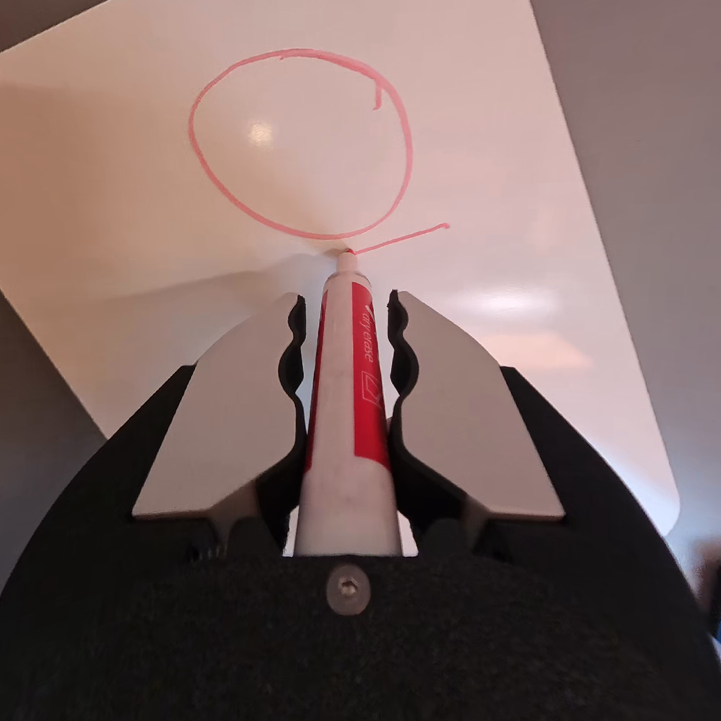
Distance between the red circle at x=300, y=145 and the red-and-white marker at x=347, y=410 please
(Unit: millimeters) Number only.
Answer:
113
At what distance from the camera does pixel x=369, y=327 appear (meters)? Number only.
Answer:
0.11
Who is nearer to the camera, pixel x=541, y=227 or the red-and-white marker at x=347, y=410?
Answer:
red-and-white marker at x=347, y=410
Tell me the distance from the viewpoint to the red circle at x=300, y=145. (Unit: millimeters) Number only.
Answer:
139
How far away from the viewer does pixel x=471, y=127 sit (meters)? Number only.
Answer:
0.15
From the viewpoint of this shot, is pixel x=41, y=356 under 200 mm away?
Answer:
Yes.
